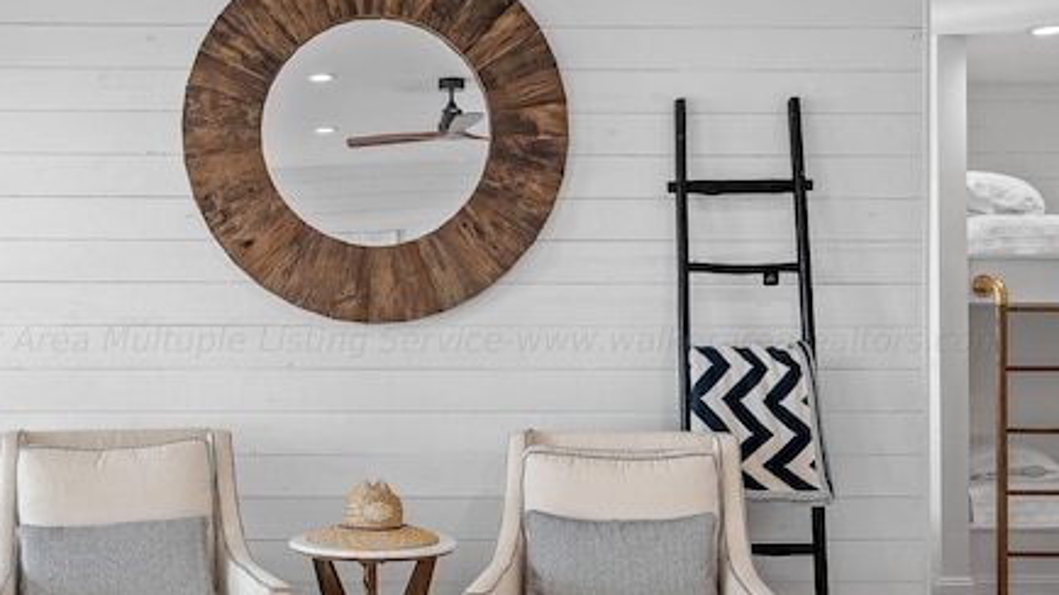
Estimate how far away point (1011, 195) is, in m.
5.969
